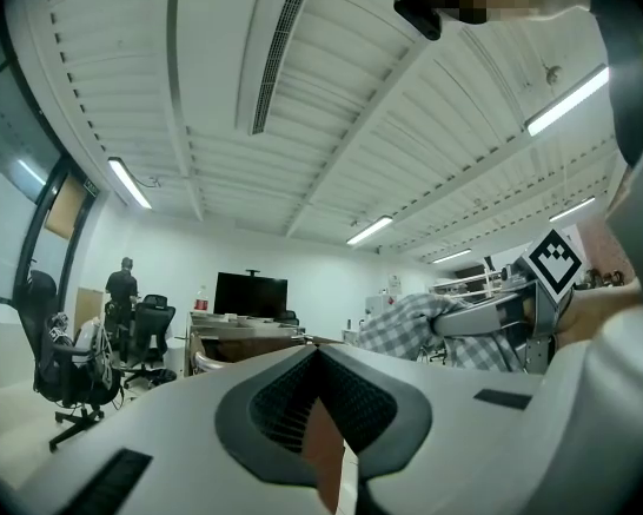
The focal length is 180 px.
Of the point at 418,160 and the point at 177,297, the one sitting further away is the point at 177,297.
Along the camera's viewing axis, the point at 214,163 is 1.99m out.
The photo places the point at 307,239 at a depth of 3.99m.
